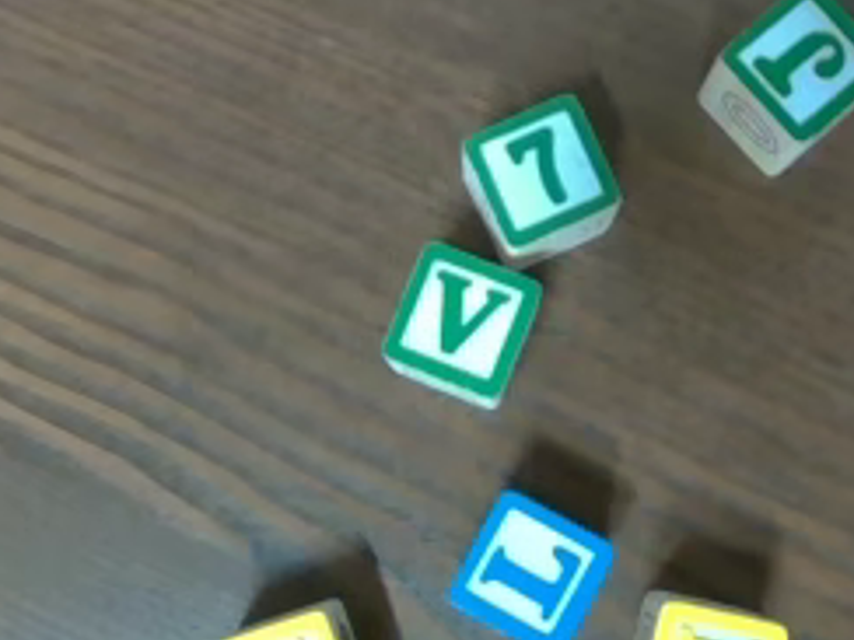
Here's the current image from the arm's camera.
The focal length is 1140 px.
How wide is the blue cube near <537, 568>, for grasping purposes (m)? The blue cube near <537, 568> is approximately 0.031 m in width.
